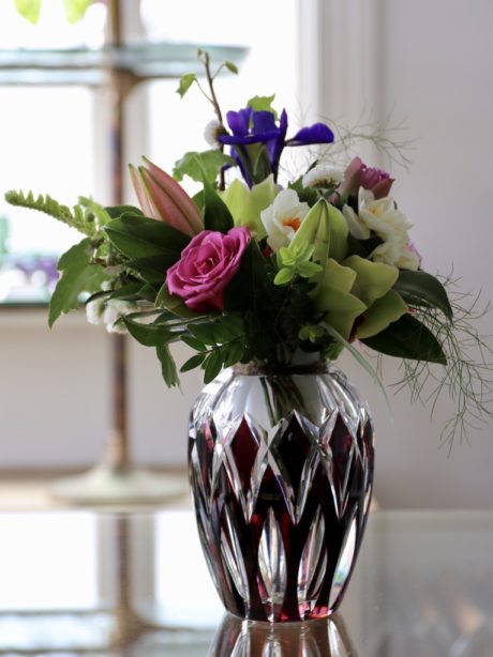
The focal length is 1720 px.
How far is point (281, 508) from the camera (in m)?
1.367
